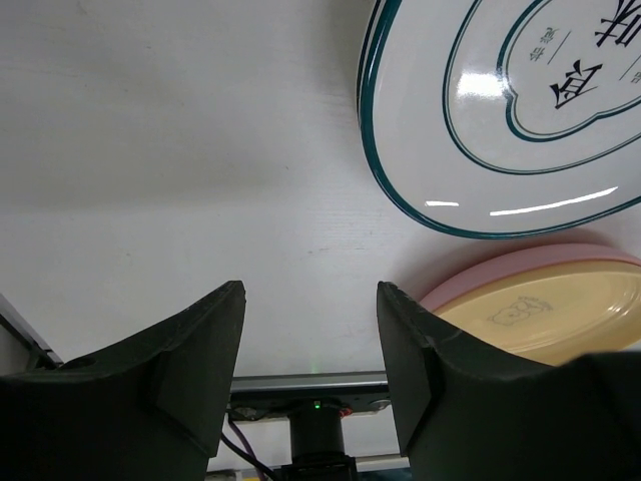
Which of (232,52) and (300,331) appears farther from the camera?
(300,331)

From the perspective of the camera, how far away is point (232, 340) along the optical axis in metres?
0.132

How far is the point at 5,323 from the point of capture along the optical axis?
1.224ft

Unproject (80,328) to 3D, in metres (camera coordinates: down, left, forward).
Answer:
(0.063, 0.187, 0.299)

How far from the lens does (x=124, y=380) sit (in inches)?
2.46

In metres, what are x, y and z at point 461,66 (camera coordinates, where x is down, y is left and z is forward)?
(-0.068, -0.053, 0.148)

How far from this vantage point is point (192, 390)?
0.093 meters

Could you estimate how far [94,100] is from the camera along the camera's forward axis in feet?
0.517

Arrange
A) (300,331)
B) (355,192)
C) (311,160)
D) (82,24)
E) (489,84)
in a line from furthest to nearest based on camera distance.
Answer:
(300,331), (355,192), (311,160), (489,84), (82,24)

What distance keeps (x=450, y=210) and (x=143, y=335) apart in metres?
0.152

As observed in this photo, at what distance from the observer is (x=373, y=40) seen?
0.124 m

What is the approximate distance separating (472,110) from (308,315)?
203 millimetres

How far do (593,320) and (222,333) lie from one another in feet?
1.121

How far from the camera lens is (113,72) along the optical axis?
149mm

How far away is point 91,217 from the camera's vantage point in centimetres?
20.9

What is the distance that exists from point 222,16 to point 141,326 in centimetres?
24.5

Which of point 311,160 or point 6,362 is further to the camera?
point 6,362

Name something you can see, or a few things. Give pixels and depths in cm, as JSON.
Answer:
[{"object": "yellow plate", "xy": [541, 321], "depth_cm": 33.4}, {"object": "pink plate", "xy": [509, 264], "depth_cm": 24.9}, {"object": "ringed plate", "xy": [481, 120], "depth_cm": 17.0}]
